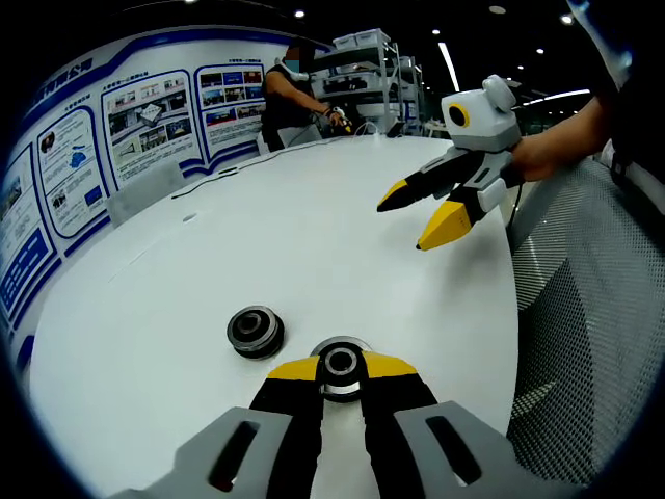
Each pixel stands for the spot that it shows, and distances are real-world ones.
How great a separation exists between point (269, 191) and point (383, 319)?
42.4cm

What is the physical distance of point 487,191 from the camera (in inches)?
5.69

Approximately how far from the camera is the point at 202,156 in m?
1.799

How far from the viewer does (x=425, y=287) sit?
190mm

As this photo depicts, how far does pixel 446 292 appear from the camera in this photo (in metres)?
0.181

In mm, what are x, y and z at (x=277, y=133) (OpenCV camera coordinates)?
(-424, -851, 1334)

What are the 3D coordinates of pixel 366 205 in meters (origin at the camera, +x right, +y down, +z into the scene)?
(0.045, -0.082, 0.353)

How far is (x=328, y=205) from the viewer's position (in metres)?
0.369

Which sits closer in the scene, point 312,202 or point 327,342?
point 327,342

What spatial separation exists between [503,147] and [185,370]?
13.73 inches

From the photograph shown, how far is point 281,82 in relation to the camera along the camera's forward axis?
1086 millimetres

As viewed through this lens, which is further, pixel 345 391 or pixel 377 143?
pixel 377 143

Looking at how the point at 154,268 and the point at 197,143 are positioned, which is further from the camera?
the point at 197,143

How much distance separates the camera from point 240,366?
140 mm

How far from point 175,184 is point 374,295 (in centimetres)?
110.2

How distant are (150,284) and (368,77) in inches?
101.26

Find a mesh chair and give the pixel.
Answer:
[592, 292]

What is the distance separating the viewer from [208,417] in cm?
10.1
